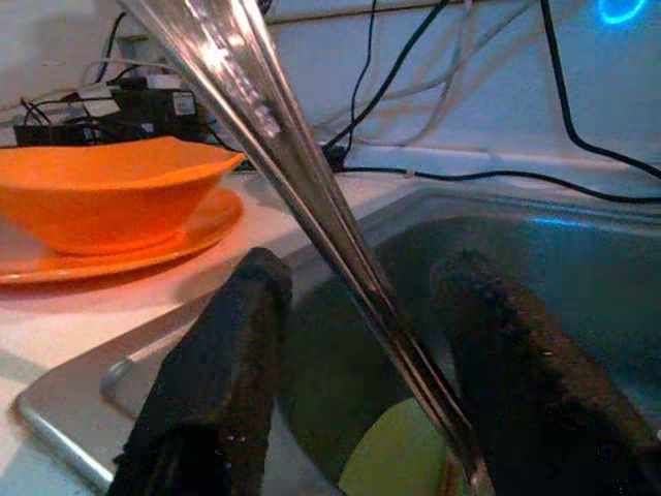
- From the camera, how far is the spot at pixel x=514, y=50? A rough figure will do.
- 439 millimetres
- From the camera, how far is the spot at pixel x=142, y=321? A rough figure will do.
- 216 millimetres
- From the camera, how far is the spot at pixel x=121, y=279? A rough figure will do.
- 265 millimetres
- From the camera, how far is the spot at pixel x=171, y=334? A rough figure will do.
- 192 millimetres
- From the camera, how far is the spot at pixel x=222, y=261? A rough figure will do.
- 287 millimetres
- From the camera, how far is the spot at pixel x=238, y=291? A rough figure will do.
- 79 millimetres
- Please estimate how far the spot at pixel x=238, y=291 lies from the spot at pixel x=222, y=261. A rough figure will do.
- 215 millimetres
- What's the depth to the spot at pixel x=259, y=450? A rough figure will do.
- 68 millimetres
